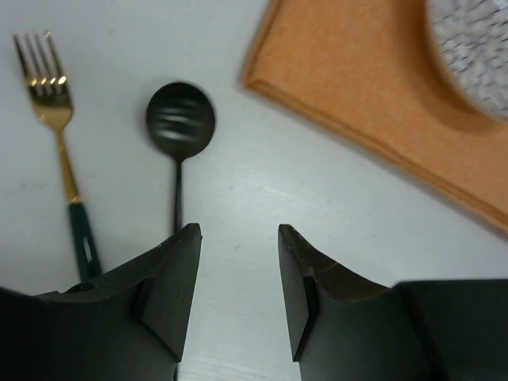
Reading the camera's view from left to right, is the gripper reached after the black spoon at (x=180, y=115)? yes
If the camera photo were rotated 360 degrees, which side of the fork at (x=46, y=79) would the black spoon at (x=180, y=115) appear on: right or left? right
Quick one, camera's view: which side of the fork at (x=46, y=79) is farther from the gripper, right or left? left
